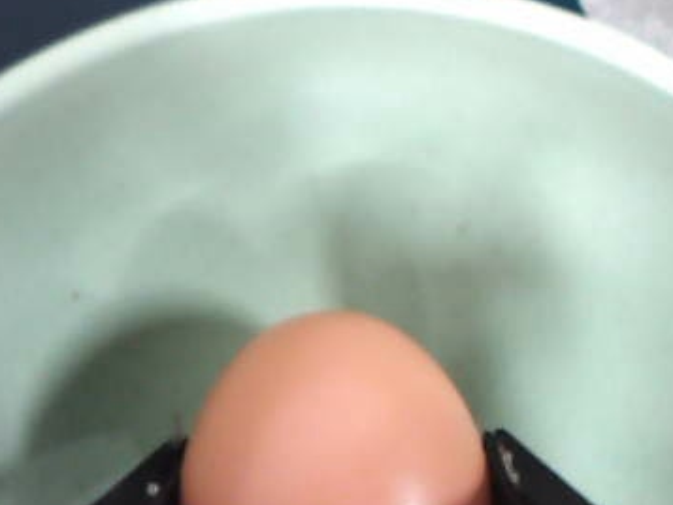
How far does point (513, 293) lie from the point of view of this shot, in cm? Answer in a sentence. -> In this image, the depth of point (513, 293) is roughly 13.8 centimeters.
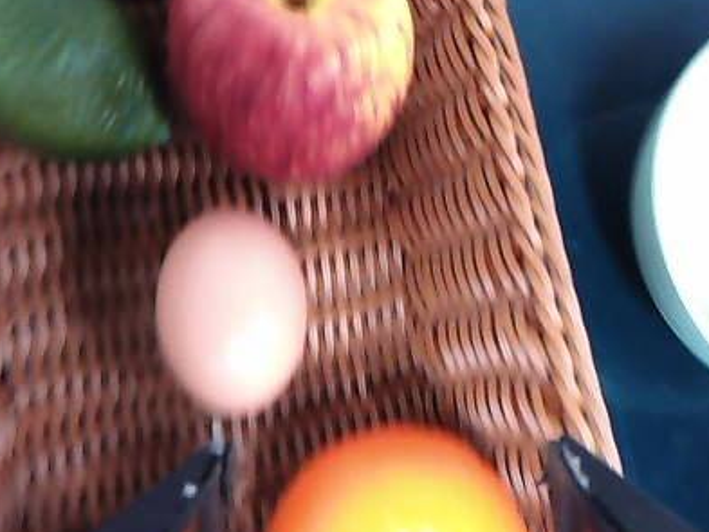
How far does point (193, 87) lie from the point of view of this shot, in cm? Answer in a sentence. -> In this image, the depth of point (193, 87) is roughly 22.8 centimeters.
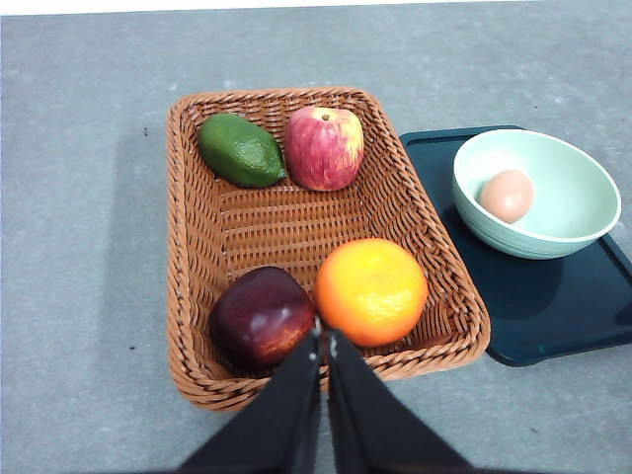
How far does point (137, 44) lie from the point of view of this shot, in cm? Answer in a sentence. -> In this image, the depth of point (137, 44) is roughly 59.3 centimeters.
